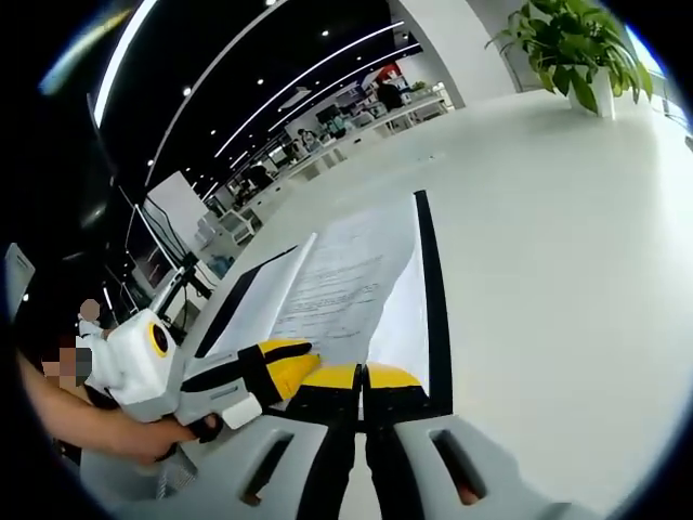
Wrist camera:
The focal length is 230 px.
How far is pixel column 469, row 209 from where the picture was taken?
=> 9.3in
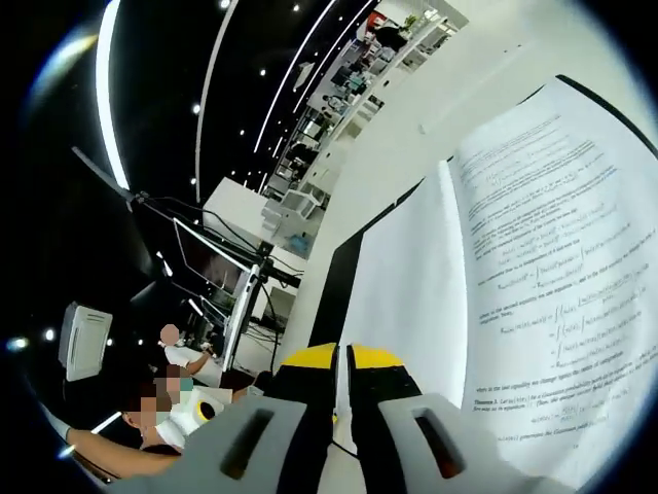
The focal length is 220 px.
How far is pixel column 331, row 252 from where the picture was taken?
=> 18.6in
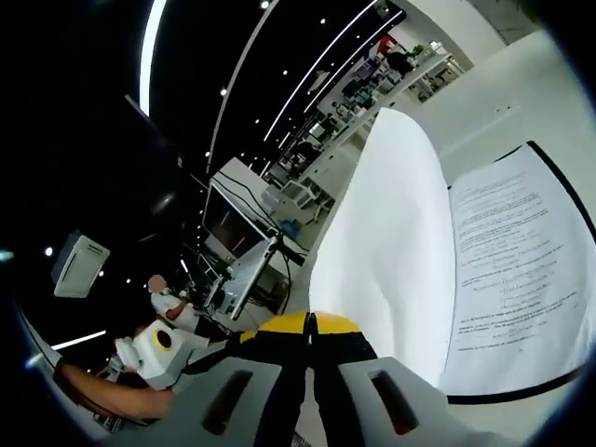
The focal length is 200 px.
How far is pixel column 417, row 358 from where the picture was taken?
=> 5.2in
